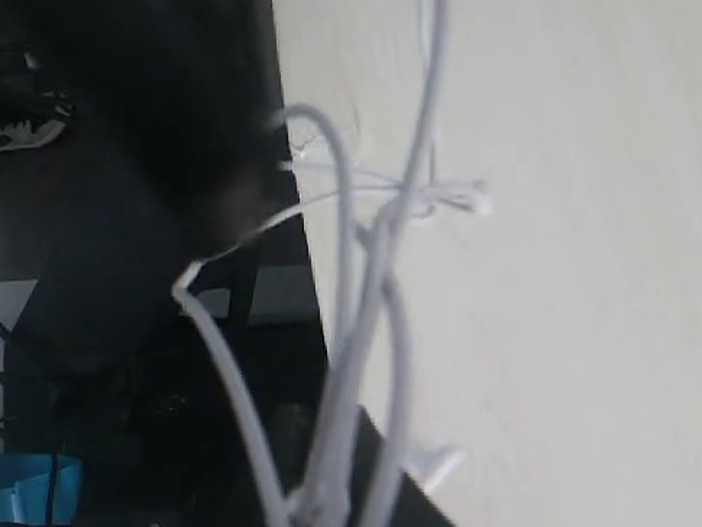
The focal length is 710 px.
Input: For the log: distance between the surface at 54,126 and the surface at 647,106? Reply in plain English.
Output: The 3D distance between the surface at 54,126 and the surface at 647,106 comes to 141.5 cm.
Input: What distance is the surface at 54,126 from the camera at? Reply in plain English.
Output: From the viewpoint of this photo, the surface at 54,126 is 151.3 cm away.
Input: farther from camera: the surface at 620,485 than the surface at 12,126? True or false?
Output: False.
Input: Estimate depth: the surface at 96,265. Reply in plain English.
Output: Along the camera's viewing axis, the surface at 96,265 is 47.5 cm out.
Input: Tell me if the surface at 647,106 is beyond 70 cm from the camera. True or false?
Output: False.
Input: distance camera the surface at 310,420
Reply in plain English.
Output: The surface at 310,420 lies at roughly 10.9 cm from the camera.
